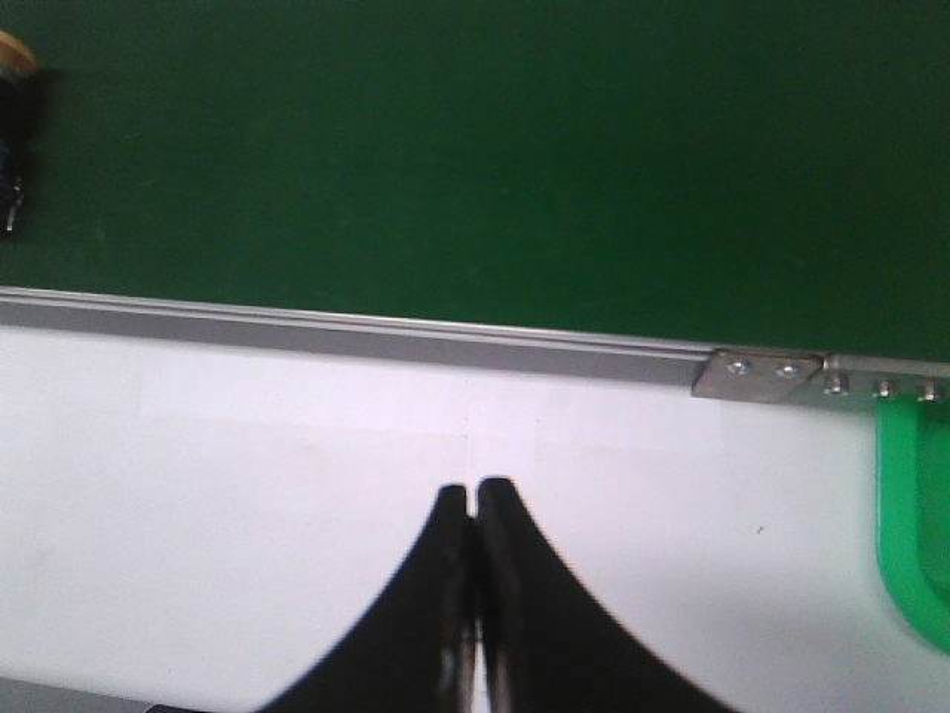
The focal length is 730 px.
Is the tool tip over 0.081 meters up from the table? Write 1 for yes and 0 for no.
1

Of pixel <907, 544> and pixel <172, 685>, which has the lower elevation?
Pixel <172, 685>

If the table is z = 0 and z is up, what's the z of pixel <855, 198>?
Approx. 0.071 meters

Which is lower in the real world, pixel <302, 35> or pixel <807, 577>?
Pixel <807, 577>

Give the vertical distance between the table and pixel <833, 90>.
Approx. 0.071 meters

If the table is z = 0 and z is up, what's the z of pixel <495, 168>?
Approx. 0.070 meters

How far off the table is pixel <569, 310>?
Approx. 0.070 meters

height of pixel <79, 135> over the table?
Approx. 0.070 meters

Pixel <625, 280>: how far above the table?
Approx. 0.070 meters

